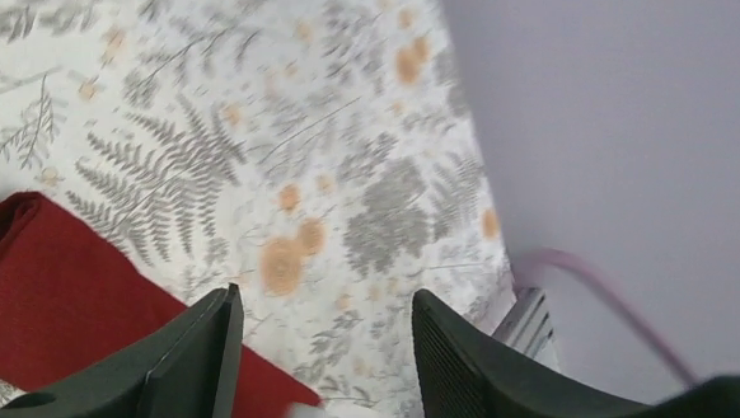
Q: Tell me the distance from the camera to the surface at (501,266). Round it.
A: Approximately 29 inches.
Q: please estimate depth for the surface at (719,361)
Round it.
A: Approximately 29 inches.
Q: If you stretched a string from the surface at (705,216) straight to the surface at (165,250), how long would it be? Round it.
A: Approximately 24 inches.
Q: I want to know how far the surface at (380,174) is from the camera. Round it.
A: Approximately 21 inches.
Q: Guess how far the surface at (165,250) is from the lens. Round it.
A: Approximately 14 inches.
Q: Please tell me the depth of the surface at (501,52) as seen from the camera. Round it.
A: Approximately 28 inches.
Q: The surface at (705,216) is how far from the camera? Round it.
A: Approximately 26 inches.
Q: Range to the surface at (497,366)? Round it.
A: Approximately 4 inches.
